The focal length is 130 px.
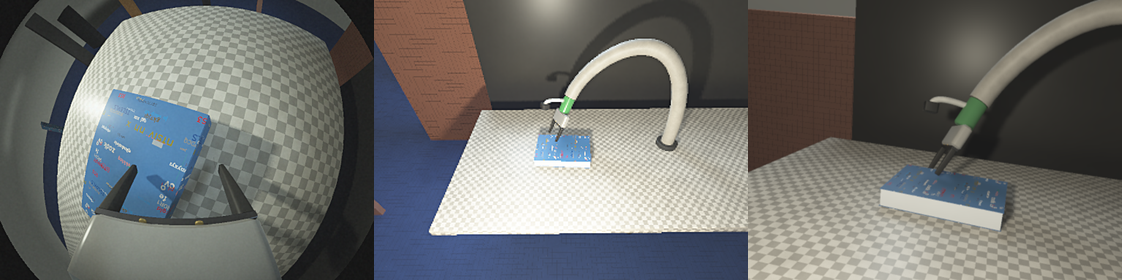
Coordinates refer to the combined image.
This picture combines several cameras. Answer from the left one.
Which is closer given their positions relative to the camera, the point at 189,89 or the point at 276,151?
the point at 276,151

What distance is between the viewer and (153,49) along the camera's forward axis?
20.5 centimetres

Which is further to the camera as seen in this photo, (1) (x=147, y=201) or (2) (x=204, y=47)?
(2) (x=204, y=47)

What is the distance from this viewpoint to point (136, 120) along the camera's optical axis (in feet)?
0.477

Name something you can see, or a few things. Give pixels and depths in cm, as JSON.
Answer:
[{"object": "book", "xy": [147, 147], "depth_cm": 13.7}]

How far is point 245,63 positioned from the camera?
0.513 ft

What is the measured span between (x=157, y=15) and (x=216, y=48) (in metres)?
0.256

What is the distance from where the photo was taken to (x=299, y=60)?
0.131 meters

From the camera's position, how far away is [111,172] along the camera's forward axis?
147mm

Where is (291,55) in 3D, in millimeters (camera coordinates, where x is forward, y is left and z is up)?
(136, -188, 152)

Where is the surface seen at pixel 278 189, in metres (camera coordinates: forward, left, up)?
(0.125, -0.117, -0.065)

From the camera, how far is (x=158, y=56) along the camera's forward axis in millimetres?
198

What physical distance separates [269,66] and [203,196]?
0.216 meters

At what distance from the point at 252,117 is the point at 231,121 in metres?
0.028

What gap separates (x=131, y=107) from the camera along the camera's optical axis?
15.1 centimetres

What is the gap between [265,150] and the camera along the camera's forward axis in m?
0.137

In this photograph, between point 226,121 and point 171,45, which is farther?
point 171,45

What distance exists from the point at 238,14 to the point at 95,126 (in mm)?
407
